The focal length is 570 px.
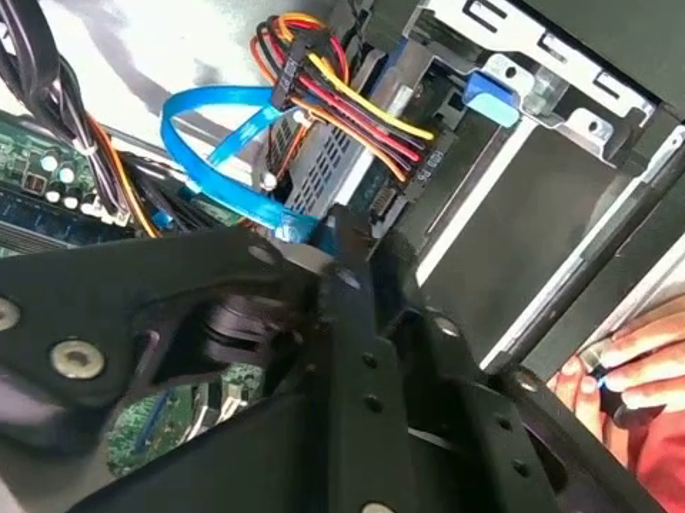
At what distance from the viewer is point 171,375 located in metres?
0.10

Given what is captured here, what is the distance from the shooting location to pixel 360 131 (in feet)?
0.57

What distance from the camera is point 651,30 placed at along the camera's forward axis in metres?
0.15

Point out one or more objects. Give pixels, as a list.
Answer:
- blue ribbon cable (216, 141)

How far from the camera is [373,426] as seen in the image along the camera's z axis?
0.257ft

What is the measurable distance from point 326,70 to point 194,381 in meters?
0.10

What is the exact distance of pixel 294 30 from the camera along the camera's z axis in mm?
175

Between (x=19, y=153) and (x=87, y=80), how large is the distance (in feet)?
0.17

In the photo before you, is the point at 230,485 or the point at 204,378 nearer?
the point at 230,485

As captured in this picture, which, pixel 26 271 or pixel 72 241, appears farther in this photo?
pixel 72 241

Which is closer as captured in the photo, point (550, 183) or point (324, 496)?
point (324, 496)

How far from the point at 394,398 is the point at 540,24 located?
4.50 inches

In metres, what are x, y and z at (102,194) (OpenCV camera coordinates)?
(-0.111, -0.029, 0.258)

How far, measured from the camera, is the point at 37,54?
0.18m

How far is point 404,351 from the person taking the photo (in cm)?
12.7

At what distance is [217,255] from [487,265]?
0.18 meters

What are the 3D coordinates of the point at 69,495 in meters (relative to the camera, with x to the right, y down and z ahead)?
(-0.032, 0.028, 0.065)

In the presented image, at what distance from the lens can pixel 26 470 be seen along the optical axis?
0.07 m
